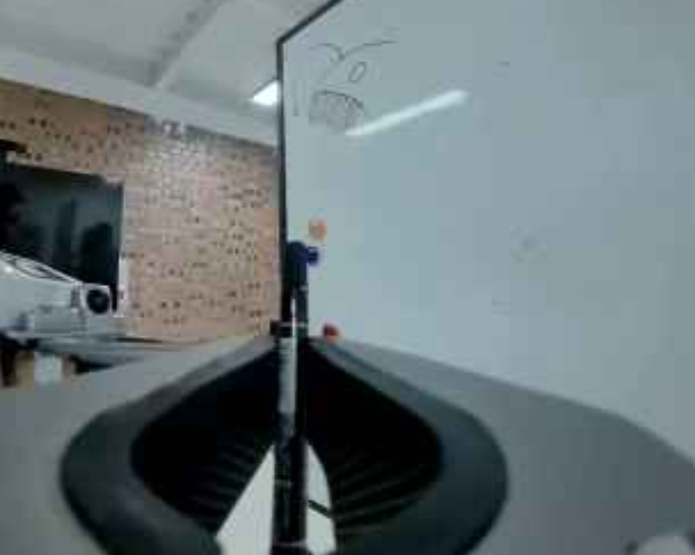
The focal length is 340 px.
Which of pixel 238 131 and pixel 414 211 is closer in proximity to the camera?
pixel 414 211

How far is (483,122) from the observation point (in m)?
0.37

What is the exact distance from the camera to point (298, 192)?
1.893 feet

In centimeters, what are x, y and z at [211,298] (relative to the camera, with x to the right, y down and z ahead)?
(-105.2, 19.6, 263.8)

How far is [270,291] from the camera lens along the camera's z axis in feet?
10.08

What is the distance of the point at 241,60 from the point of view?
215.2 cm

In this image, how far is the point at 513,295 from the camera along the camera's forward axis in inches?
14.69

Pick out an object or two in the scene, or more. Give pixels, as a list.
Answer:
- thin black whiteboard marker [284,467]

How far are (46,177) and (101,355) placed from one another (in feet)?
5.69

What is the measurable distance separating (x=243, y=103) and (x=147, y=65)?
939 millimetres

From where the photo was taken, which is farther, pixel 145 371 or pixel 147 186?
pixel 147 186

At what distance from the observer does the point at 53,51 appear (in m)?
1.45

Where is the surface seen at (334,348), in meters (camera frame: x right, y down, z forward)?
(-0.004, 0.022, 0.113)

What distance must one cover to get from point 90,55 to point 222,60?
3.295 ft

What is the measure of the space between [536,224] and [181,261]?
253.1 centimetres

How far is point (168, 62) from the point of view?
189.6 cm

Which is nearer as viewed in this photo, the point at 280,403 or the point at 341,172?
the point at 280,403

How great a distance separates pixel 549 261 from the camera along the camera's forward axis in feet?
1.13
